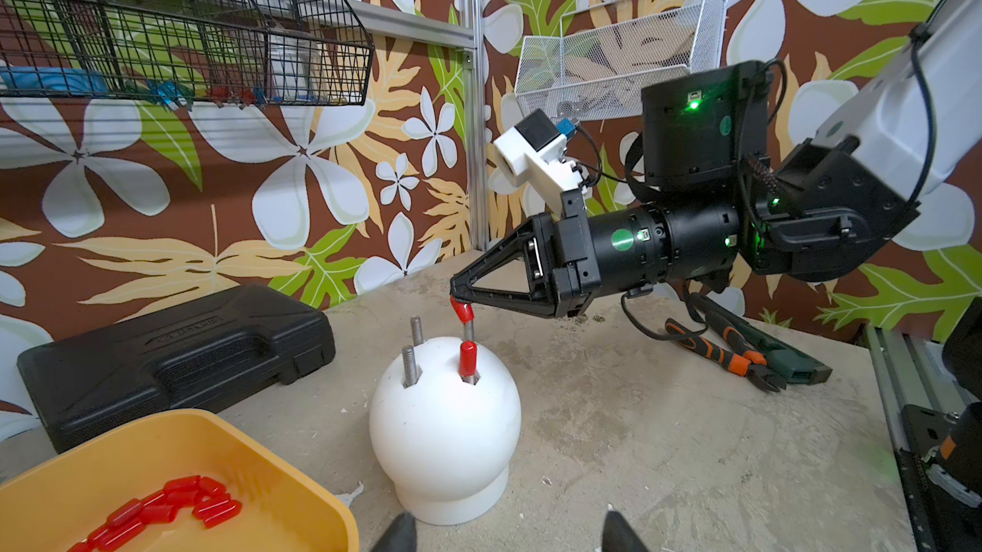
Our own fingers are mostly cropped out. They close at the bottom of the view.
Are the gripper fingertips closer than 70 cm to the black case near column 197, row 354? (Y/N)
Y
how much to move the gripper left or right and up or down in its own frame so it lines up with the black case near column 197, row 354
32.0 cm to the left and 10.8 cm down
